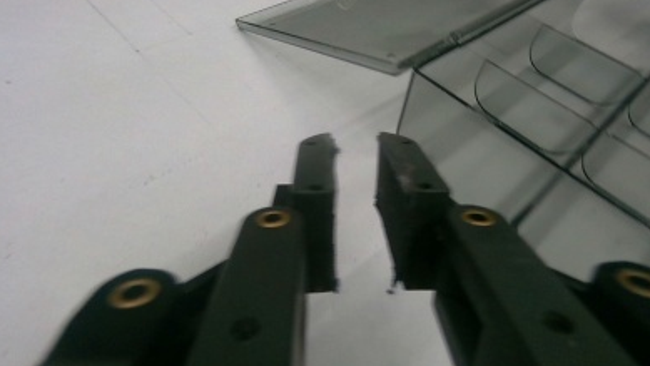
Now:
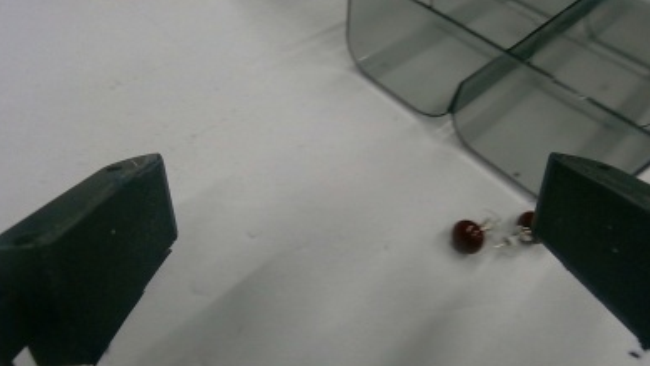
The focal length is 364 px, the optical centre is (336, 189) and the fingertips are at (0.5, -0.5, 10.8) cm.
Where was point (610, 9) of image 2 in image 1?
[648, 96]
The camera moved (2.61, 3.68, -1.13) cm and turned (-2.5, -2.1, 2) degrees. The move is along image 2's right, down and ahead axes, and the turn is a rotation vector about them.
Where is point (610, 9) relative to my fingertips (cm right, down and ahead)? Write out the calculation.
Match in image 1: (648, 96)
Lens distortion: small
Corrected for the turn = (648, 96) rotated by (2.5, 2.1, -2) degrees = (672, 64)
Disparity in x = 672 − 610 = 62 px
Pixels from centre = 672 − 336 = 336 px
Depth = (focal length × move right − pixels from centre × move ahead) / disparity = (364 × 2.61 − 336 × (-1.13)) / 62 = (950.04 − (-379.68)) / 62 = 1329.72 / 62 = 21.4 cm
Right of the camera ≈ 16.3 cm
Down from the camera ≈ -10.7 cm
From the fingertips = (right, down, depth) − fingertips = (16.3, -10.7, 21.4) − (0.5, -0.5, 10.8) = (15.8, -10.2, 10.6) cm
Is that point where the fingertips would close? no
